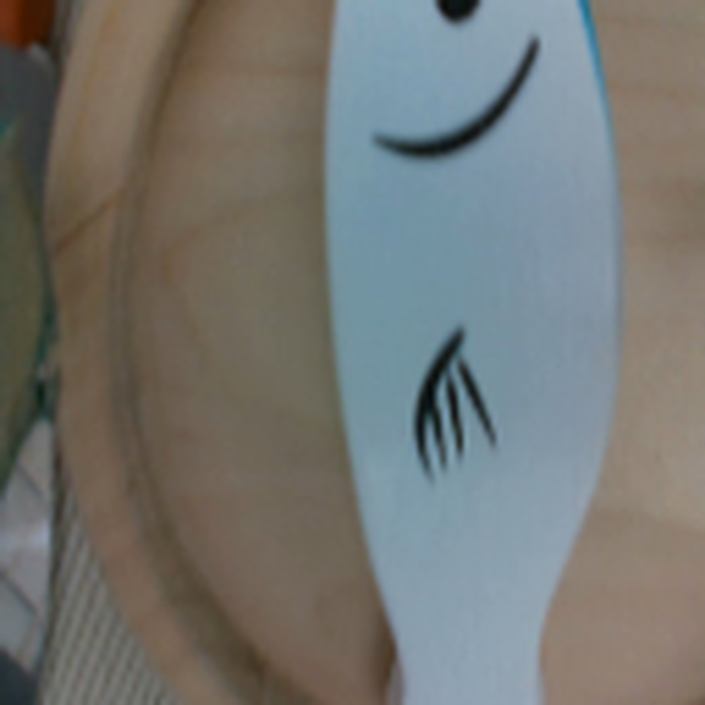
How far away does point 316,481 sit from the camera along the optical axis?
0.302 feet

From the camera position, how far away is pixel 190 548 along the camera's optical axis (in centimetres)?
9.6

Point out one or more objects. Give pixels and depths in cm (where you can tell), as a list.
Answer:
- round tan plate (195, 415): 8.9 cm
- silver fish (454, 333)

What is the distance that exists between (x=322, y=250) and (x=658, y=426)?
0.159ft

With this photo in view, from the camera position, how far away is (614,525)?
0.095m

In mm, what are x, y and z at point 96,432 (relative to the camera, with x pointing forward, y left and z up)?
(85, 32, -7)

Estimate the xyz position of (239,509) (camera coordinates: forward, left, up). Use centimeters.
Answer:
(9.4, 1.6, -1.6)

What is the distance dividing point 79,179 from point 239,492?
37mm

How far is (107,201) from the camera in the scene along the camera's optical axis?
7.7 centimetres

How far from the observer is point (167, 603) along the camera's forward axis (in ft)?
0.307

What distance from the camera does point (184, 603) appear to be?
0.312 ft

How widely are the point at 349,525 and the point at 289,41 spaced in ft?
0.159

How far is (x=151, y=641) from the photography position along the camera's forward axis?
94mm

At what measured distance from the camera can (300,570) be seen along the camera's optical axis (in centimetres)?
9.7

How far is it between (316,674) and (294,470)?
0.027m
